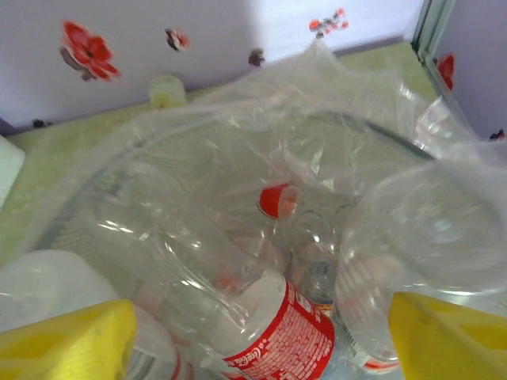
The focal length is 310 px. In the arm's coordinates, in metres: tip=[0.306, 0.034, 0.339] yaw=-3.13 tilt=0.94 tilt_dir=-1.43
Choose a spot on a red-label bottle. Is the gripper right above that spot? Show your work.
Red-label bottle: at (279, 331)
Where the gripper would land: (292, 331)
Error right in the picture ~ -0.007 m
Error up in the picture ~ 0.000 m
Picture right, in the arm's axes = (cos(yaw), sin(yaw)) = (cos(-3.13), sin(-3.13)) = (-1.000, -0.012)
Picture up, in the arm's axes = (-sin(yaw), cos(yaw)) = (0.012, -1.000)
Move = error right * picture right + error up * picture up = -0.007 * (-1.000, -0.012) + 0.000 * (0.012, -1.000) = (0.007, 0.000) m
Goal = tip + move = (0.306, 0.034) + (0.007, 0.000) = (0.313, 0.034) m
Distance to move = sqrt(0.007**2 + 0.000**2) = 0.007 m
Lined up (within 0.02 m)? 0.007 < 0.02, so yes
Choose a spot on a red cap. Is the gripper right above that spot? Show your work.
Red cap: at (274, 201)
Where the gripper would land: (292, 331)
Error right in the picture ~ -0.008 m
Error up in the picture ~ 0.090 m
Picture right, in the arm's axes = (cos(yaw), sin(yaw)) = (cos(-3.13), sin(-3.13)) = (-1.000, -0.012)
Picture up, in the arm's axes = (-sin(yaw), cos(yaw)) = (0.012, -1.000)
Move = error right * picture right + error up * picture up = -0.008 * (-1.000, -0.012) + 0.090 * (0.012, -1.000) = (0.009, -0.090) m
Goal = tip + move = (0.306, 0.034) + (0.009, -0.090) = (0.315, -0.056) m
Distance to move = sqrt(0.009**2 + (-0.090)**2) = 0.090 m
Lined up (within 0.02 m)? 0.090 >= 0.02, so no
